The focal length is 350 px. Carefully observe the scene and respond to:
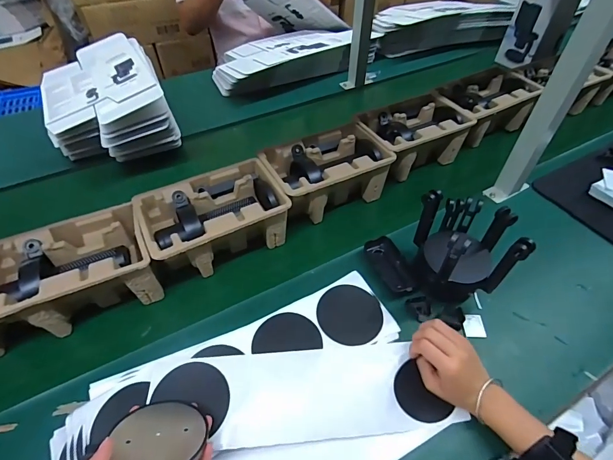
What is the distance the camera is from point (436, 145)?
0.76 metres

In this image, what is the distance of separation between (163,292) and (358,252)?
33.4cm

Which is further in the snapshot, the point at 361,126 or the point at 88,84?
the point at 88,84

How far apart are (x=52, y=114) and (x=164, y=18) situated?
102.5 cm

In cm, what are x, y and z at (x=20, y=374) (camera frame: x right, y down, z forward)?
(-42.2, 21.3, 51.3)

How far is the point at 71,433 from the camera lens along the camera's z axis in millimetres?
412

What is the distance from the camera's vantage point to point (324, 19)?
1213mm

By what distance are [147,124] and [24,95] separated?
826 mm

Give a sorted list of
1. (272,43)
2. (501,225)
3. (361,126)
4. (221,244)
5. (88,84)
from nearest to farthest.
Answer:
(501,225)
(221,244)
(361,126)
(88,84)
(272,43)

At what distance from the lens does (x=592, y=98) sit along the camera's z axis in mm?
918

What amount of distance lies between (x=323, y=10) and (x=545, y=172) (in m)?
0.91

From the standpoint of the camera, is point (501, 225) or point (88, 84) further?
point (88, 84)

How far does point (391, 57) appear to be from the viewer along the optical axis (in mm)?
1171

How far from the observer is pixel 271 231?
1.986ft

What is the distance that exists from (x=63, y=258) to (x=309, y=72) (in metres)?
0.84

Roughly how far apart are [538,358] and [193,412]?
472mm

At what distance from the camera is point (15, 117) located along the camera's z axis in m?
1.14

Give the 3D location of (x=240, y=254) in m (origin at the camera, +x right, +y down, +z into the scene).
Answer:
(-0.118, 0.044, 0.624)

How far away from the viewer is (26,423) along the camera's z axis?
44.0 centimetres

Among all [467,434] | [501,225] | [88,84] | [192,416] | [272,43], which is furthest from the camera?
[272,43]

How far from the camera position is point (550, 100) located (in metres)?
0.58

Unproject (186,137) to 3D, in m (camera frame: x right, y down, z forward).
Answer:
(-0.304, -0.234, 0.881)

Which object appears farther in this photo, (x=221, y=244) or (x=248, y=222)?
(x=221, y=244)
